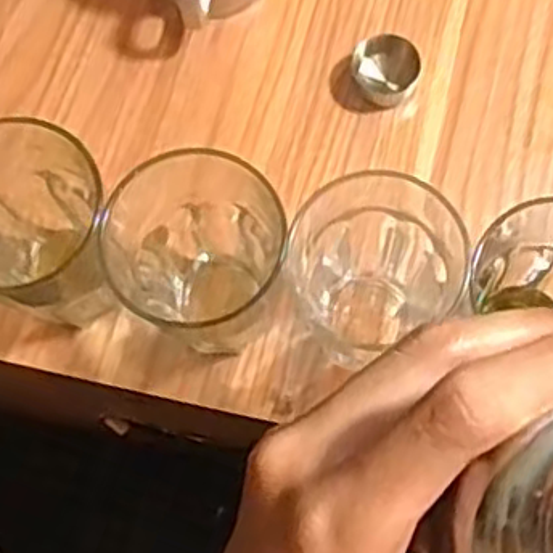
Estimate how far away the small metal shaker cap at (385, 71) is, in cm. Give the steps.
Edges: (385, 33), (385, 109)
Real span: about 4.8 cm
Apparent span = 109 - 33 = 76 px
Focal length: about 910 px
Distance = focal length * real span / apparent span = 910 * 4.8 / 76 = 57.5 cm
